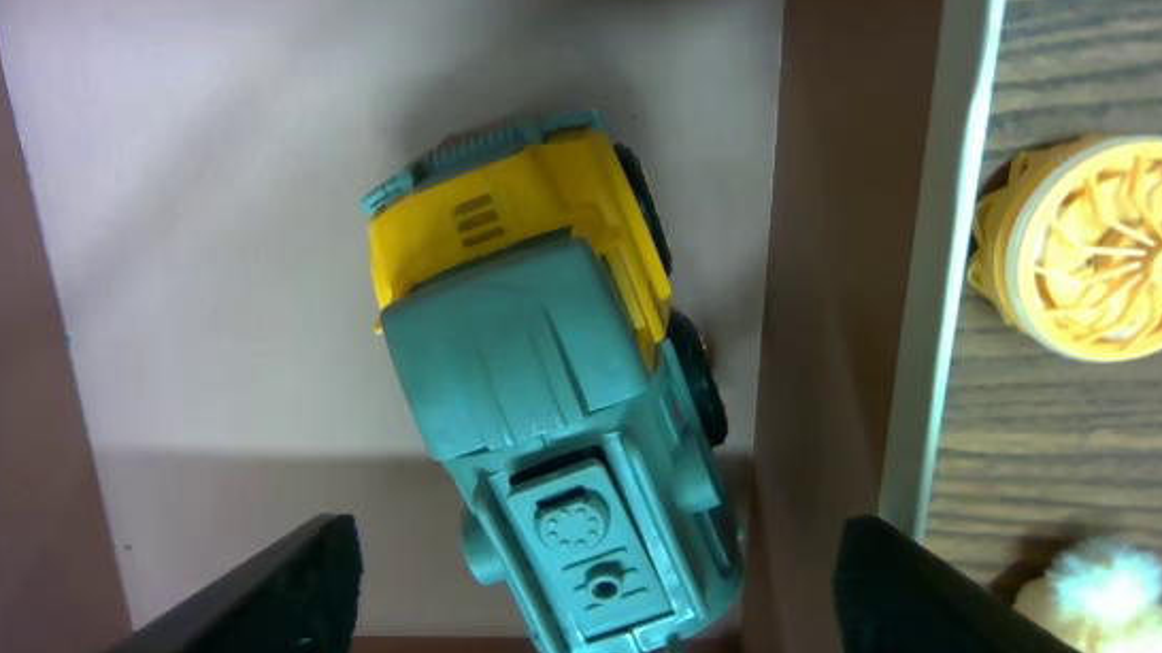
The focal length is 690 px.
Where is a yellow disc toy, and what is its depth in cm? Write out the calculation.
Location: (1114, 224)
Edges: (1107, 137), (1107, 360)
Apparent span = 360 - 137 = 223 px
True span ≈ 5.1 cm
Distance = focal length · true span / apparent span = 690 · 5.1 / 223 = 15.8 cm
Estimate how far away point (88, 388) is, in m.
0.19
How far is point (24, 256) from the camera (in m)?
0.17
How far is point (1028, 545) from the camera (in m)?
0.20
